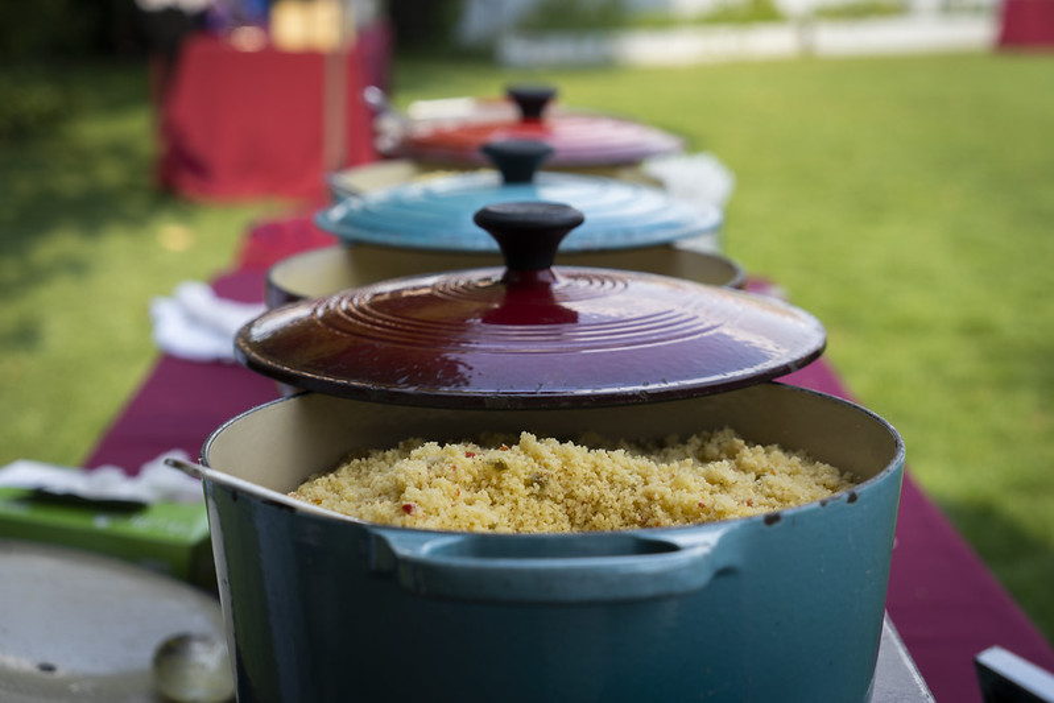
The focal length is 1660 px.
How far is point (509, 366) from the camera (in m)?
0.790
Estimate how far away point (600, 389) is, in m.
0.774
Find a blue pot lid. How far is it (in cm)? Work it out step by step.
Pixel: (513, 181)
Endpoints: (315, 216), (719, 209)
Apparent size = sqrt((719 - 315)**2 + (216 - 209)**2) = 404 px
Physical size ~ 26.5 cm
Depth = focal length * physical size / apparent size = 1660 * 26.5 / 404 = 108.9 cm
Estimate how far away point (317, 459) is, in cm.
87.5
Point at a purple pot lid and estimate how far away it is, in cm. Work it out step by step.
Pixel: (532, 330)
Endpoints: (239, 334), (821, 326)
Apparent size = sqrt((821 - 239)**2 + (334 - 326)**2) = 582 px
Physical size ~ 29.2 cm
Depth = focal length * physical size / apparent size = 1660 * 29.2 / 582 = 83.3 cm
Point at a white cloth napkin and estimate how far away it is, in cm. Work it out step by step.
Pixel: (199, 322)
Endpoints: (153, 323), (264, 309)
Apparent size = sqrt((264 - 153)**2 + (323 - 309)**2) = 112 px
Physical size ~ 10.6 cm
Depth = focal length * physical size / apparent size = 1660 * 10.6 / 112 = 157.1 cm
